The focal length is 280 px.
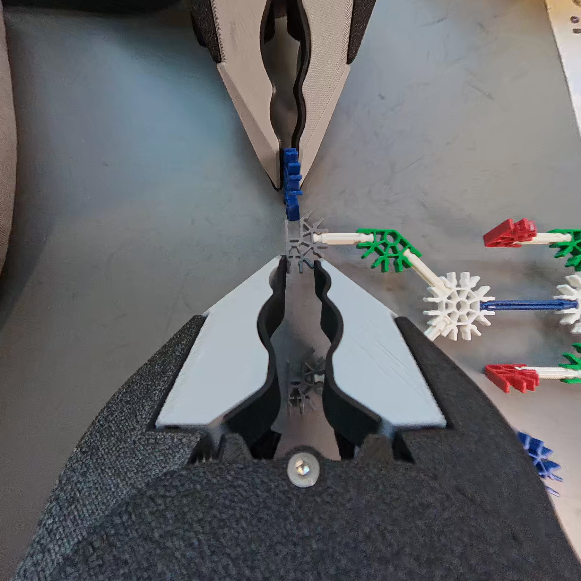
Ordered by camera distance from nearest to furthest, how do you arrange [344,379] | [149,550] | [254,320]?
[149,550], [344,379], [254,320]

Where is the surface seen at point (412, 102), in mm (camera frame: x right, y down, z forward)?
(87, -133, 193)

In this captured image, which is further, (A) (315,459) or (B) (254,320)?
(B) (254,320)

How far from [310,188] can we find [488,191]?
4.71 inches

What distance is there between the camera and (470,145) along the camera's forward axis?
0.19 m

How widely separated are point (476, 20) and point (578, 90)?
9.2cm

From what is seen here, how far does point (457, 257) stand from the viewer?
0.17 meters

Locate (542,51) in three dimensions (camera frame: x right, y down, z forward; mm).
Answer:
(191, -180, 201)

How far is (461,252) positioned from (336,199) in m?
0.09

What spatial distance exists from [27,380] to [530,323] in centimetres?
29.0

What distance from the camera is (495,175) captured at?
0.18 meters

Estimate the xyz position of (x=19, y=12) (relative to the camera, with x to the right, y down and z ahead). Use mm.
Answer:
(-186, -192, 204)

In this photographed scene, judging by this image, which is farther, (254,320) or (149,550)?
(254,320)

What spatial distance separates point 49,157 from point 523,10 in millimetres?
360

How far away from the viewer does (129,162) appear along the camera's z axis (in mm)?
183

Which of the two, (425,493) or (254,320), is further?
(254,320)

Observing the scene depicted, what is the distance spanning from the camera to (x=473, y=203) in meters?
0.18

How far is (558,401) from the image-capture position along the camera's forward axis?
15.5 centimetres

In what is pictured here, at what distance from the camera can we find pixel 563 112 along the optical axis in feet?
0.63

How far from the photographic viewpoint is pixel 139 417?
6.6 centimetres

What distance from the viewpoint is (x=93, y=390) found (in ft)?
0.52

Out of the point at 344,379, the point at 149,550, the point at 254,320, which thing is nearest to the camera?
the point at 149,550

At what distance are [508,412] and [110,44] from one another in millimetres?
349
